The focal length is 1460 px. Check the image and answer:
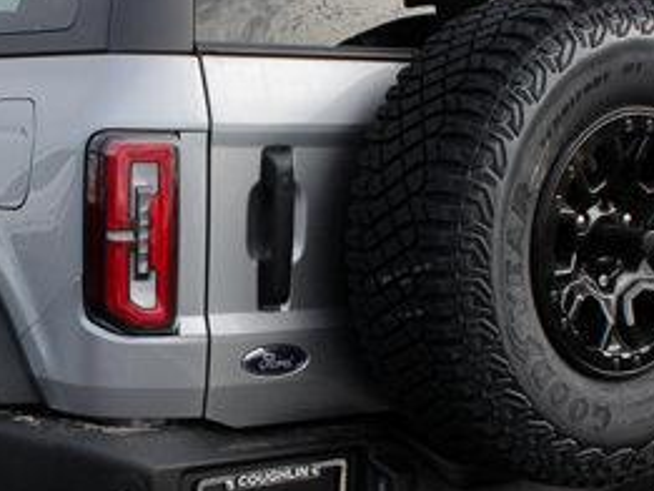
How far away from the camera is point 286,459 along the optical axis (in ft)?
8.68

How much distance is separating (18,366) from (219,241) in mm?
448

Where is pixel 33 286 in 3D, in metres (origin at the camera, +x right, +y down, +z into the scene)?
(-0.54, 0.08, 2.66)

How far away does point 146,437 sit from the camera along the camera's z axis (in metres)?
2.58

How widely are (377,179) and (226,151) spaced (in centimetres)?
27

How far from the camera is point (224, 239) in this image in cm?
263

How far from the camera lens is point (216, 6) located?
8.87 feet

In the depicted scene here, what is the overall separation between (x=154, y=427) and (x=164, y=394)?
0.24 ft

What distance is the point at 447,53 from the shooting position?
2.65 meters

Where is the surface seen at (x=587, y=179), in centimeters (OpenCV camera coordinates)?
(46, -12, 272)

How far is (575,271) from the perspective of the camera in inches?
108

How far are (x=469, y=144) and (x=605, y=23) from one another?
349mm

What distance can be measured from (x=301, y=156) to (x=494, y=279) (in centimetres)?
43

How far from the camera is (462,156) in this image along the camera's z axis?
253cm

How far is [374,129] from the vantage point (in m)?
2.69

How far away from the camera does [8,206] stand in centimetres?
271

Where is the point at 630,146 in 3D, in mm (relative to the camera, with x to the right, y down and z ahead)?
(549, -179, 2773)

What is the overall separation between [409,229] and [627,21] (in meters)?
0.55
